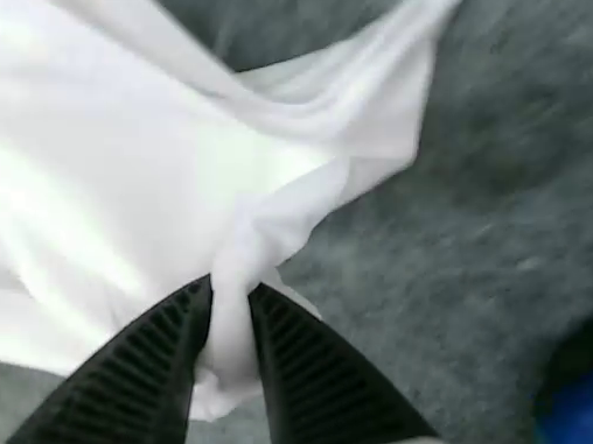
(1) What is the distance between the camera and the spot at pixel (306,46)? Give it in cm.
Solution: about 12.8 centimeters
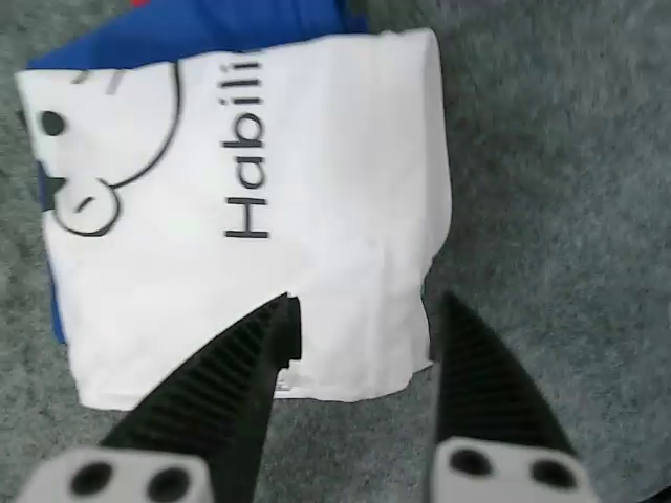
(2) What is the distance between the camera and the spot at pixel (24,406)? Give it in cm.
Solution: about 28.6 centimeters
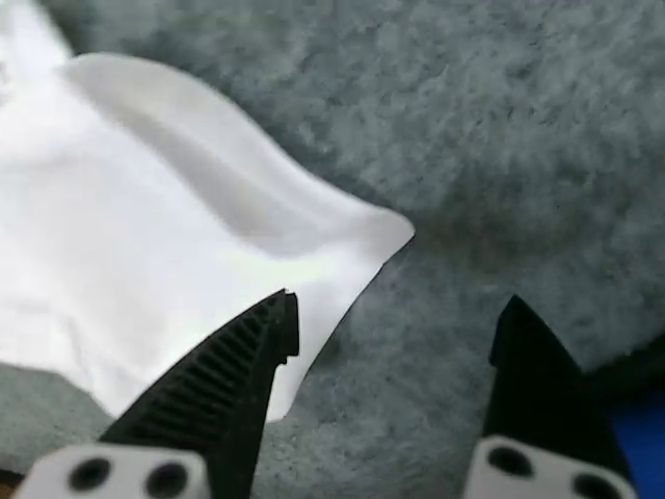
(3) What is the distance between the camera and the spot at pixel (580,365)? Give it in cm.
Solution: about 16.5 centimeters
